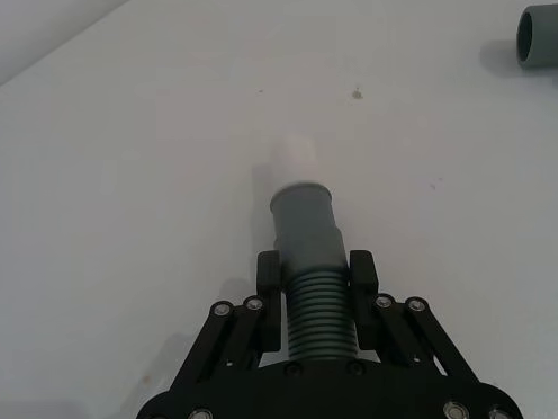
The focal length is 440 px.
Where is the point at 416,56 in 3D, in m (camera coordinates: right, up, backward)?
(0.067, 0.074, -0.213)

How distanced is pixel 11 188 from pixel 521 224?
20.1 centimetres

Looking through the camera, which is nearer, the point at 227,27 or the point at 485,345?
the point at 485,345

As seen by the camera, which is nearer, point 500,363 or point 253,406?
point 253,406

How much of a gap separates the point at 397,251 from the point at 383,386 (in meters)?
0.06

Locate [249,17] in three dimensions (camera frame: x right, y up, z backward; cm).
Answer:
(-1.5, 10.0, -23.2)

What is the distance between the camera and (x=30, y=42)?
0.25 m

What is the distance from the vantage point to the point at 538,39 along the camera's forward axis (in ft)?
0.63

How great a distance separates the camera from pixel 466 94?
0.654ft

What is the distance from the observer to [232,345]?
128 mm

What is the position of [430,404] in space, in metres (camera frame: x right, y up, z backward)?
(0.035, -0.045, -0.100)

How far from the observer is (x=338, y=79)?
0.21 meters

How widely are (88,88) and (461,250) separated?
0.18 m

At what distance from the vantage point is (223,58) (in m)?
0.22

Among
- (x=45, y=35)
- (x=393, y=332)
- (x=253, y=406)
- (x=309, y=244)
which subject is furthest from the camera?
(x=45, y=35)

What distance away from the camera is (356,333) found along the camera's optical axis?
145 millimetres

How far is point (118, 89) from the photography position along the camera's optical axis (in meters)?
0.21

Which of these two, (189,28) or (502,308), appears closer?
(502,308)

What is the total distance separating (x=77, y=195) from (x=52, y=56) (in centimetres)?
9.1

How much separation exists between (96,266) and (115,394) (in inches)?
1.82

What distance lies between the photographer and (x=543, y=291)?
5.84 inches

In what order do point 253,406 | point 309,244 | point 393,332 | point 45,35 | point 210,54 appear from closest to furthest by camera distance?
1. point 253,406
2. point 393,332
3. point 309,244
4. point 210,54
5. point 45,35

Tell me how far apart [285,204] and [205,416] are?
86mm
